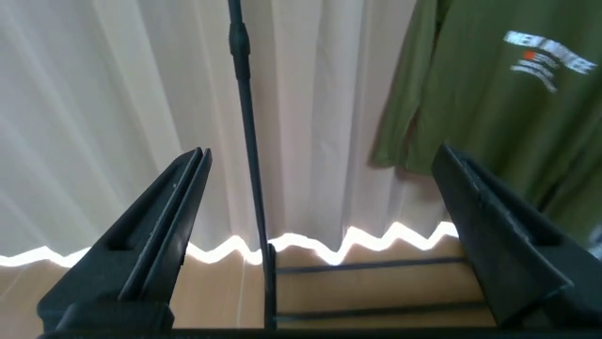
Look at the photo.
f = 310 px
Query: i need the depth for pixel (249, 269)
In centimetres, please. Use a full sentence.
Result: The photo places pixel (249, 269) at a depth of 108.6 cm.
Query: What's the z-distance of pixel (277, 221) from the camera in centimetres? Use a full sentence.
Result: The estimated depth of pixel (277, 221) from the camera is 110.7 cm.
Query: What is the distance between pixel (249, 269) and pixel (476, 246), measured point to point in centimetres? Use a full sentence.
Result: The estimated distance from pixel (476, 246) to pixel (249, 269) is 104.7 cm.
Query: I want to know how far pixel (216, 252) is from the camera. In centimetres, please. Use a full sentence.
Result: From the lens, pixel (216, 252) is about 113.2 cm away.
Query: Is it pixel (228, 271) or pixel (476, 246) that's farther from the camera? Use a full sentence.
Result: Between pixel (228, 271) and pixel (476, 246), the greater distance from the camera belongs to pixel (228, 271).
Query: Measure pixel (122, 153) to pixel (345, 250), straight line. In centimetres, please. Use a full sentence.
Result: distance from pixel (122, 153) to pixel (345, 250) is roughly 78.7 cm
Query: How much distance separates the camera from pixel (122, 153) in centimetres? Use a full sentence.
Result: From the viewpoint of this photo, pixel (122, 153) is 84.5 cm away.
